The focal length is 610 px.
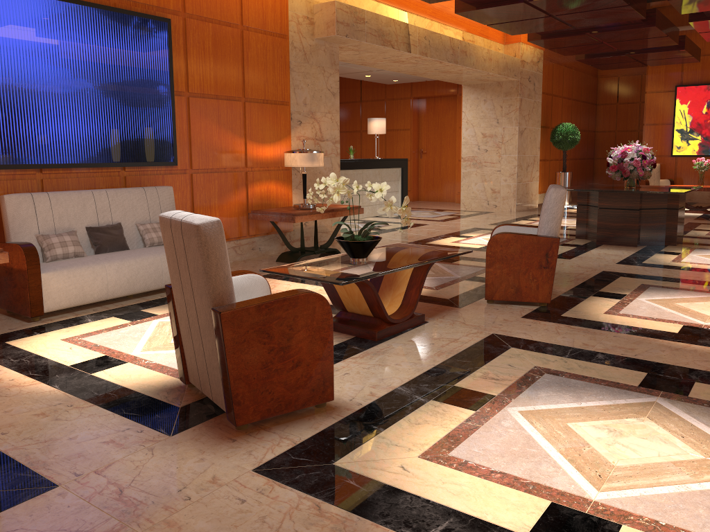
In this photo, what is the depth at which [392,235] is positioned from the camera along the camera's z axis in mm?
9373

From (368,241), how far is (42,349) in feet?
7.30

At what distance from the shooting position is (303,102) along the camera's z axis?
7.93m

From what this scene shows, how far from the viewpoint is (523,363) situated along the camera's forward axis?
3631 mm

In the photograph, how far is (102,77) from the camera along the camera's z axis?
5584 mm

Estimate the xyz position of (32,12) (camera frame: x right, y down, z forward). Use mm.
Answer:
(-2648, -1887, 5052)

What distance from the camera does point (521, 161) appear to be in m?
13.1

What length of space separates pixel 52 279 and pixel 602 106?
56.7 feet

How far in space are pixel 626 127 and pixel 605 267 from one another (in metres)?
13.0

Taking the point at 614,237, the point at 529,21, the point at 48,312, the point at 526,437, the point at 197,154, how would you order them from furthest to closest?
the point at 529,21 → the point at 614,237 → the point at 197,154 → the point at 48,312 → the point at 526,437

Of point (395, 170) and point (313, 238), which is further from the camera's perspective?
point (395, 170)

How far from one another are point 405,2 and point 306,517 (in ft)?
29.4

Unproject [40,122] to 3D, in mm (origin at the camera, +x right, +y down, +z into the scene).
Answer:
(-2646, -1004, 5171)

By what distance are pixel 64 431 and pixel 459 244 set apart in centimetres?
631

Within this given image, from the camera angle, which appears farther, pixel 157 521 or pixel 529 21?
pixel 529 21

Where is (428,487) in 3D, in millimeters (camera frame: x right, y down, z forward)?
(272, 915, 2285)

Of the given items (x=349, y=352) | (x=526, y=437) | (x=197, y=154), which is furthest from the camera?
(x=197, y=154)

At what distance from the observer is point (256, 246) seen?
7.46 meters

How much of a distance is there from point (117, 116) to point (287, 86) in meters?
2.45

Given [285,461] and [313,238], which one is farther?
[313,238]

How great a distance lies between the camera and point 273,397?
2.79 metres

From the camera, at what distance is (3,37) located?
489 centimetres

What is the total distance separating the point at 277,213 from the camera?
22.3ft
